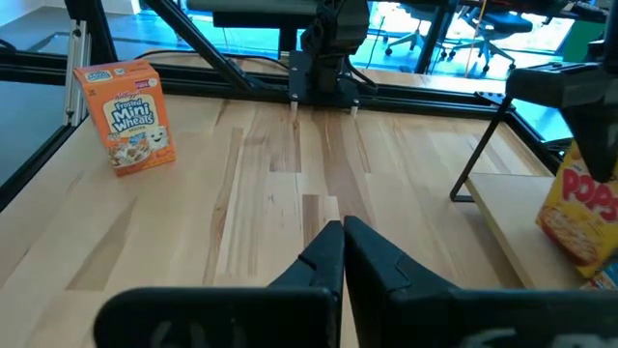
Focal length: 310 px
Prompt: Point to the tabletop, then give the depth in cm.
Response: [271, 213], 36.8 cm

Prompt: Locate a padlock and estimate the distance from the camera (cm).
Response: I can't find the padlock in this picture.

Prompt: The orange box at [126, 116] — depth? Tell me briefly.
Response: Somewhere near 34.1 cm.

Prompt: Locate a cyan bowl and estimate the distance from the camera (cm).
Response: I can't find the cyan bowl in this picture.

